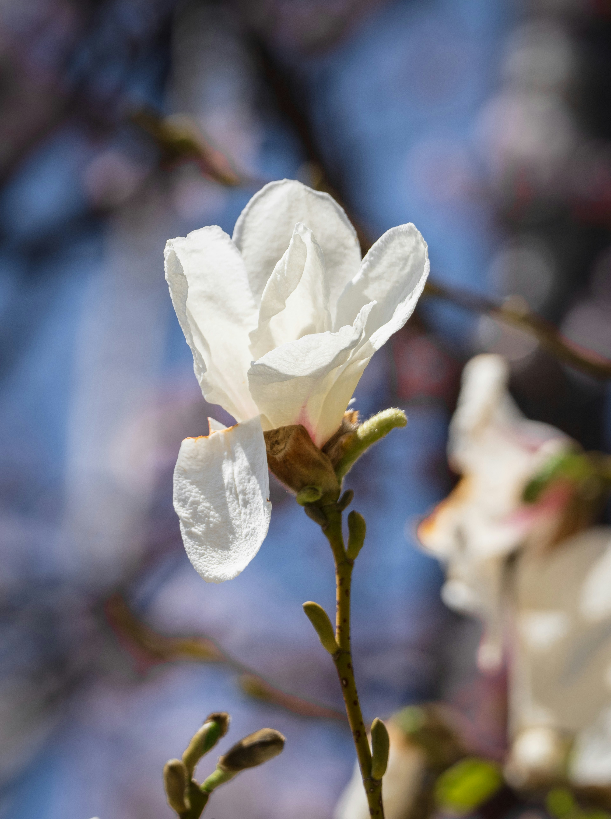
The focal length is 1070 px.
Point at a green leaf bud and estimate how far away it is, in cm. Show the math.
Pixel: (367, 437)
Endpoints: (335, 466), (401, 409)
Size in pixels = √((401 - 335)² + (466 - 409)²) = 87 px
Real size ≈ 1.9 cm
Depth = focal length × real size / size in pixels = 1070 × 1.9 / 87 = 23.4 cm
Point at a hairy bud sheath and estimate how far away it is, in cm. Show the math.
Pixel: (205, 739)
Endpoints: (186, 766), (224, 712)
Size in pixels = √((224 - 186)² + (766 - 712)²) = 66 px
Real size ≈ 1.4 cm
Depth = focal length × real size / size in pixels = 1070 × 1.4 / 66 = 22.7 cm
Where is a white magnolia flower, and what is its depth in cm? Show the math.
Pixel: (277, 346)
Endpoints: (195, 566), (329, 199)
Size in pixels = √((329 - 195)² + (566 - 199)²) = 391 px
Real size ≈ 8.5 cm
Depth = focal length × real size / size in pixels = 1070 × 8.5 / 391 = 23.3 cm
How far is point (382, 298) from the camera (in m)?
0.234
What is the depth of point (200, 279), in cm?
23.6
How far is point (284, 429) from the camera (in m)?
0.230
